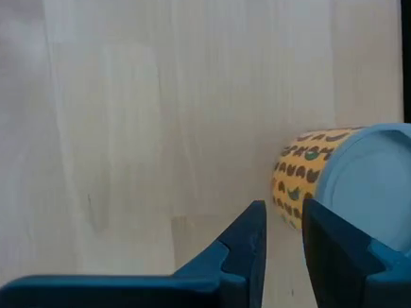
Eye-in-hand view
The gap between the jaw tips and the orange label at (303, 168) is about 3 centimeters.
